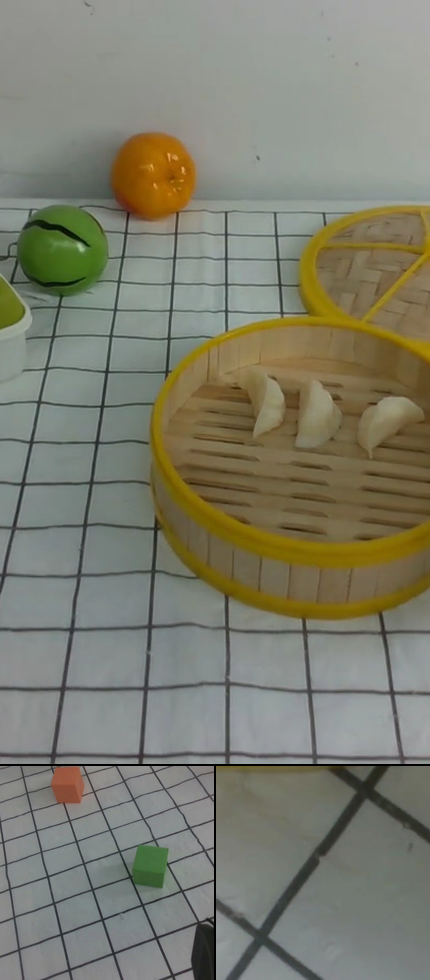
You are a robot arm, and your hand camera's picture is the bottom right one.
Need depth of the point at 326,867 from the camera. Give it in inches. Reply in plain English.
Around 5.4 inches.

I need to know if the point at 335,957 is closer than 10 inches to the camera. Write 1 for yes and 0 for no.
1

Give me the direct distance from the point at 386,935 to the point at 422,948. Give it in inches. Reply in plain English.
About 0.3 inches apart.

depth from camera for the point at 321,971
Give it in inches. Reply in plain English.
5.5 inches, roughly.

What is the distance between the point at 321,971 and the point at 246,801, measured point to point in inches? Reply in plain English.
Looks like 1.7 inches.

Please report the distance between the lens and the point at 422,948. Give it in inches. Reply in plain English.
I'd estimate 5.3 inches.

